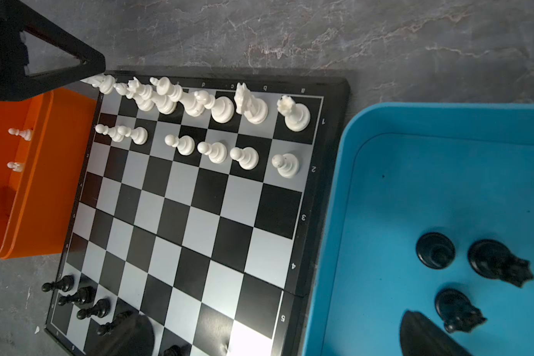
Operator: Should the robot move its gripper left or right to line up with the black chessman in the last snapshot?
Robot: right
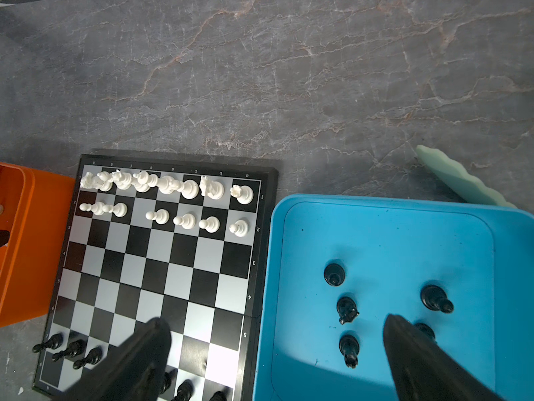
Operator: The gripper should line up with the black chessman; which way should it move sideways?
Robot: left
